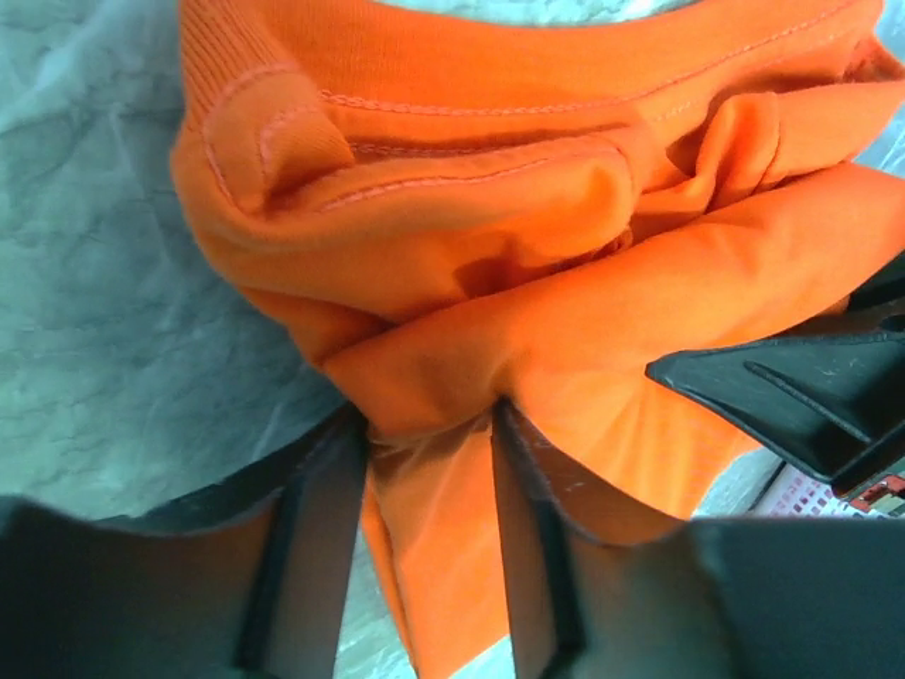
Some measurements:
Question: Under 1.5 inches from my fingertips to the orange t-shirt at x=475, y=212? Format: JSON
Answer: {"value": false}

